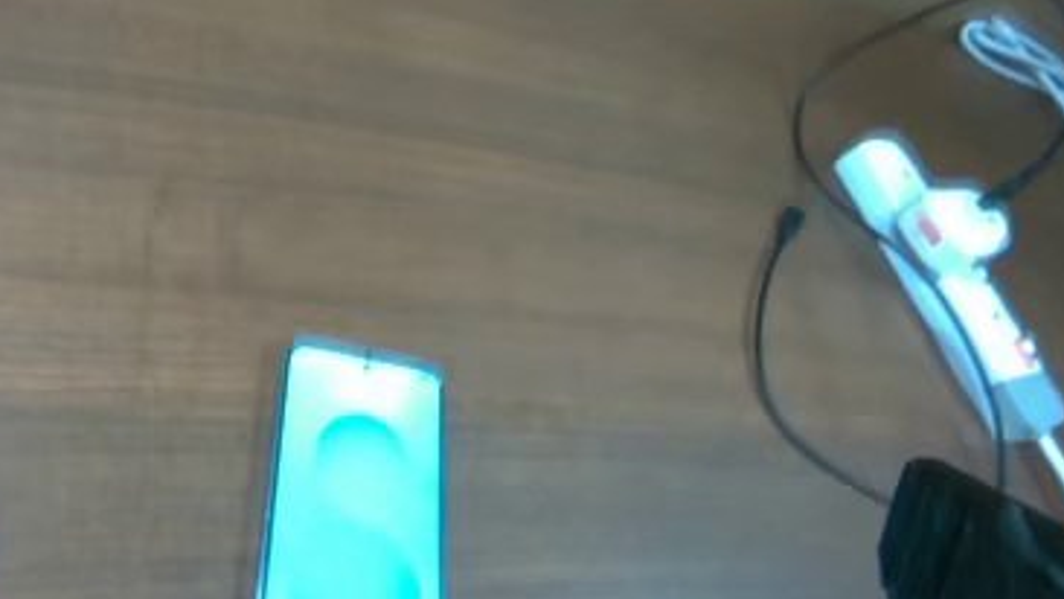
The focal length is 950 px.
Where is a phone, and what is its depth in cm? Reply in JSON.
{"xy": [353, 562], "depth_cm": 34.1}
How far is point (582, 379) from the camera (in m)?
0.440
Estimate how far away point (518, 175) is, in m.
0.504
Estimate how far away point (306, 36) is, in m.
0.494
